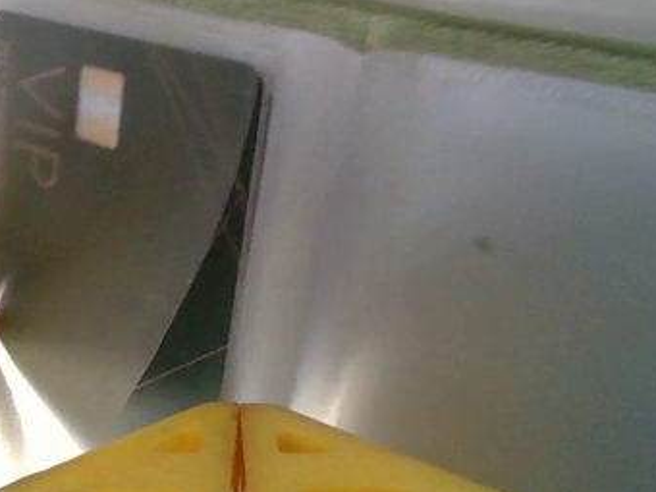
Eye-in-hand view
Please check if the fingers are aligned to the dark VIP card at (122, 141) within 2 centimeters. No
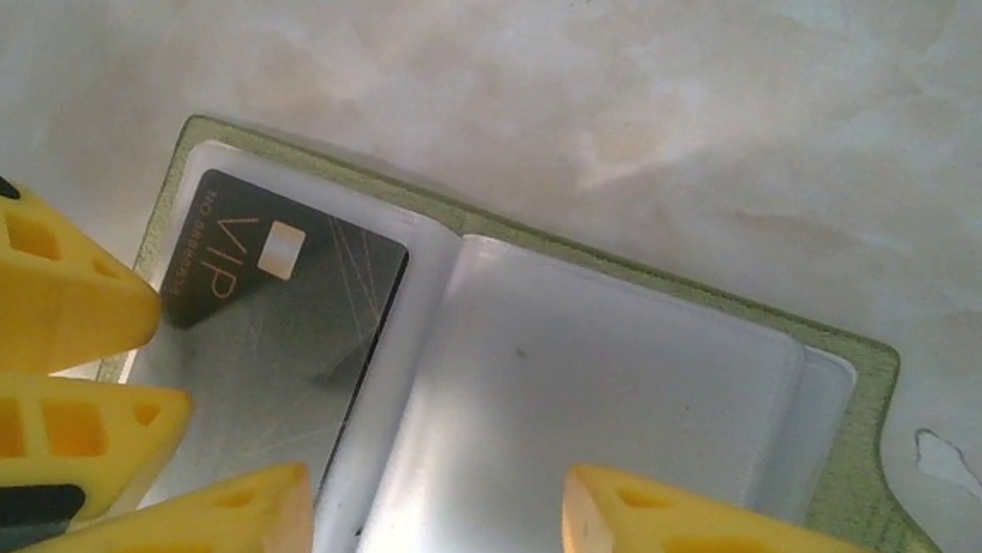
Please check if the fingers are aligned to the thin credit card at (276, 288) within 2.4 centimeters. No
